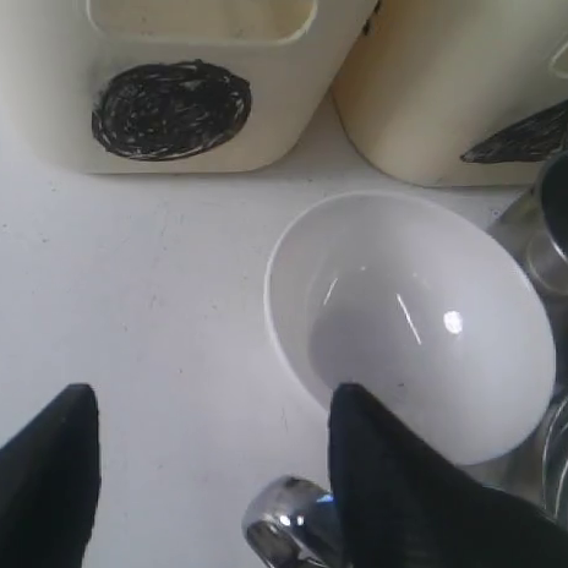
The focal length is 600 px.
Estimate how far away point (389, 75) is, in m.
0.288
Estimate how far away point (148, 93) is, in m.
0.243
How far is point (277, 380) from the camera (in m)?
0.262
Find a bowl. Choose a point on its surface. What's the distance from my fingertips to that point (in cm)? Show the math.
Where the fingertips would meet: at (216, 427), depth ≈ 12.0 cm
Bowl: at (394, 299), depth ≈ 29.3 cm
Forward = object depth − fingertip depth = 29.3 − 12.0 = 17.3 cm
Right of the fingertips ≈ 8.9 cm
Down from the fingertips ≈ -1.6 cm
Straight-line distance = √(forward² + right² + down²) = √(17.3² + 8.9² + (-1.6)²) = 19.5 cm
